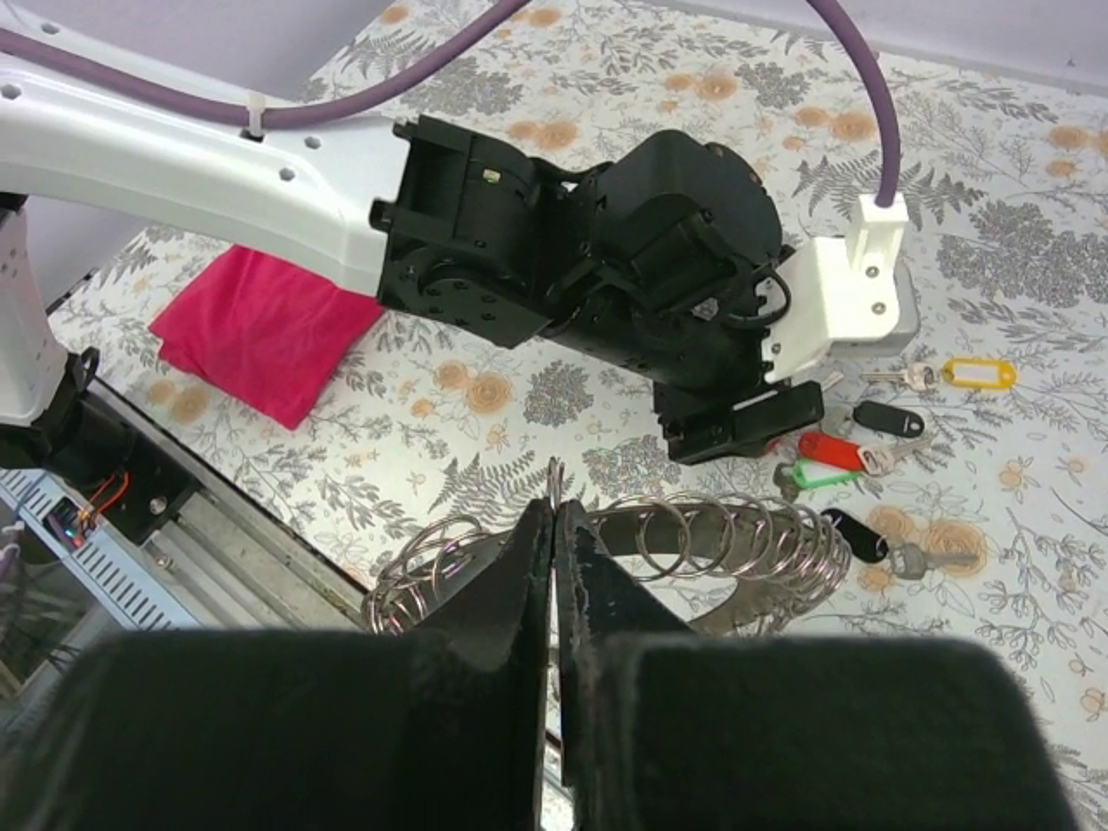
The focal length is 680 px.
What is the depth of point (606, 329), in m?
0.324
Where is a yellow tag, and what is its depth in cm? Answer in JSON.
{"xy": [975, 373], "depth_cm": 49.2}
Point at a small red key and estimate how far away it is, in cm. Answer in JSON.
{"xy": [824, 449], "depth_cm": 48.3}
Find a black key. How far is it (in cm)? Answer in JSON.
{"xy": [878, 416], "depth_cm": 48.9}
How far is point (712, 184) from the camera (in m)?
0.268
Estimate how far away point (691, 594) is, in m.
0.458
